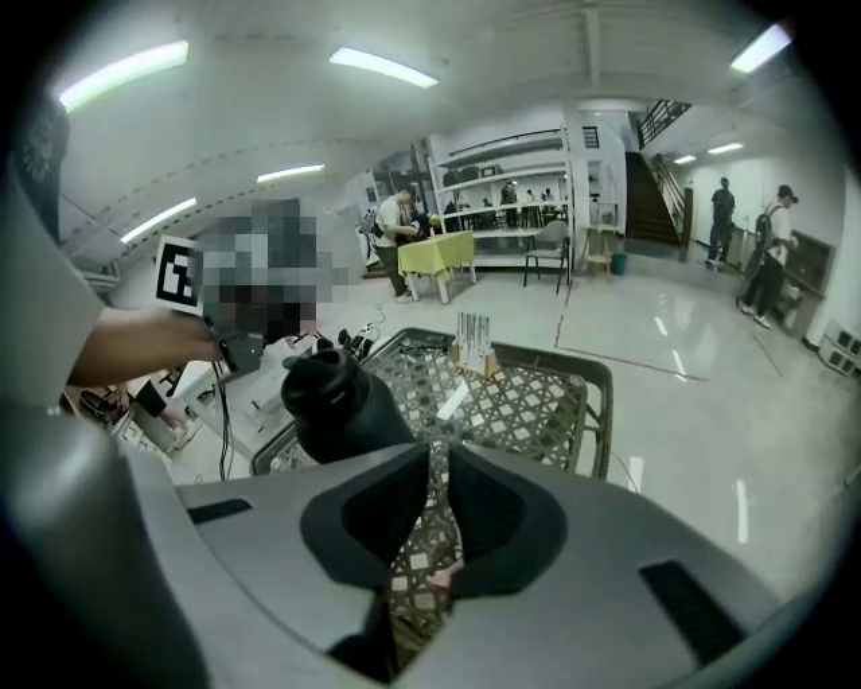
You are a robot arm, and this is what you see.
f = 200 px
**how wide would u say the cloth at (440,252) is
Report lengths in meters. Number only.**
0.358

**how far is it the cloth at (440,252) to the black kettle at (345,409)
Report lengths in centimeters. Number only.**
215.5

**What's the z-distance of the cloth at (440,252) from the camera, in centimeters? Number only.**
206.2

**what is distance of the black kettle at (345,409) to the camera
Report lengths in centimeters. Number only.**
19.3

